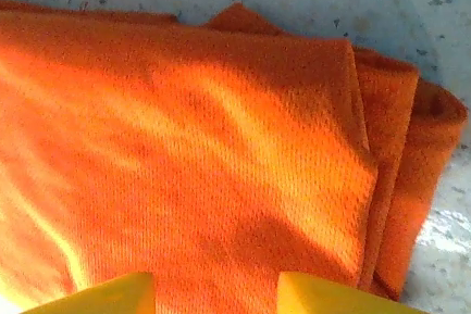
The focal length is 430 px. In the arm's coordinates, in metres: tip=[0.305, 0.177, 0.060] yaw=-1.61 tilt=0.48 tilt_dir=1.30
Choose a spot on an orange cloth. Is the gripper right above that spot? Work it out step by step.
Orange cloth: pixel (71, 150)
Spot straight below the gripper: (258, 234)
Error right in the picture ≈ -0.060 m
Error up in the picture ≈ 0.016 m
Picture right, in the arm's axes = (cos(yaw), sin(yaw)) = (cos(-1.61), sin(-1.61)) = (-0.039, -0.999)
Picture up, in the arm's axes = (-sin(yaw), cos(yaw)) = (0.999, -0.039)
Move = error right × picture right + error up × picture up = -0.060 × (-0.039, -0.999) + 0.016 × (0.999, -0.039) = (0.018, 0.059) m
New position = tip + move = (0.305, 0.177) + (0.018, 0.059) = (0.323, 0.236) m
Distance to move = √(0.018² + 0.059²) = 0.062 m
Lined up (within 0.02 m)? 0.062 ≥ 0.02, so no
